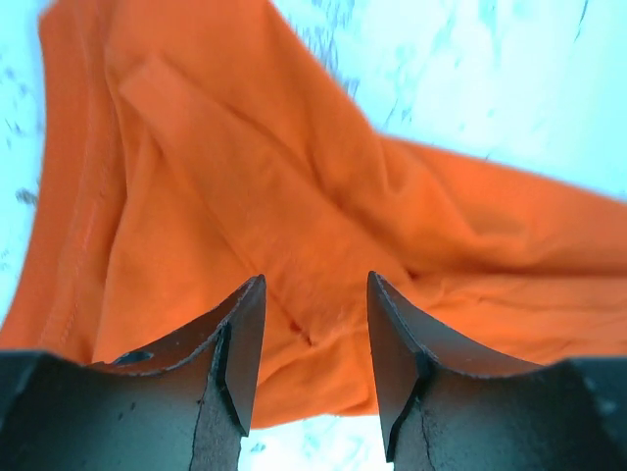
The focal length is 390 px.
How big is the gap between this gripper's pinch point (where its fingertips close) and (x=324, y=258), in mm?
46

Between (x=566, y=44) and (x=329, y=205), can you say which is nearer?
(x=329, y=205)

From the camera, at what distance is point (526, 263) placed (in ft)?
0.862

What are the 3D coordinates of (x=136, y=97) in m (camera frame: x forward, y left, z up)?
(0.159, 0.076, 0.058)

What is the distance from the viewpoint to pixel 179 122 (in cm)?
16.8

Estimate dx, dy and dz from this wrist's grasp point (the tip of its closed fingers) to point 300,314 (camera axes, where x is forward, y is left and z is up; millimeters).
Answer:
(41, 8, -20)

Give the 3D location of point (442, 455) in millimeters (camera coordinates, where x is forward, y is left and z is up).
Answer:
(66, -21, -38)

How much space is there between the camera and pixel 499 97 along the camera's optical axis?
240 mm

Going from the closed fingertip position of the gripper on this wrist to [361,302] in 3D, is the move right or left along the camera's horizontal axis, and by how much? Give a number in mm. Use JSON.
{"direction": "right", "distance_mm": 24}

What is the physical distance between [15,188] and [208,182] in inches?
3.43

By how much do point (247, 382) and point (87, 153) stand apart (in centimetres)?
13.5

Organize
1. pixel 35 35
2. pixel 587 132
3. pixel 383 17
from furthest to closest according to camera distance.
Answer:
pixel 587 132
pixel 383 17
pixel 35 35

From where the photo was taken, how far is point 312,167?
196mm

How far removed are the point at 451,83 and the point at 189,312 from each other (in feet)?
0.645

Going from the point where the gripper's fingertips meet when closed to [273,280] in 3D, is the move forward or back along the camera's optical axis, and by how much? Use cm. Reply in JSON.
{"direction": "forward", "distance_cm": 4.4}

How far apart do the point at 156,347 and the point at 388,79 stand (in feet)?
0.623

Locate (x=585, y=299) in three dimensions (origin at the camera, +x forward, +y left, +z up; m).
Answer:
(0.259, -0.181, -0.043)

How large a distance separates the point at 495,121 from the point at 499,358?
208 millimetres

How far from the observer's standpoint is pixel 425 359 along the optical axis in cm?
7.4

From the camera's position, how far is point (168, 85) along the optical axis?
16.4 centimetres

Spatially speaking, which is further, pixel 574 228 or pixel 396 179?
pixel 574 228

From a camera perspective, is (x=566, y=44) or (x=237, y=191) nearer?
(x=237, y=191)

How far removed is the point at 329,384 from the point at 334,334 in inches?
1.75

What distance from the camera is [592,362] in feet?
0.110

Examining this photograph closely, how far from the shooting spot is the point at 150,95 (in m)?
0.161

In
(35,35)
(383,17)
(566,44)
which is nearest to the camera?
(35,35)

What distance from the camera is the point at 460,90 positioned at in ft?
0.757
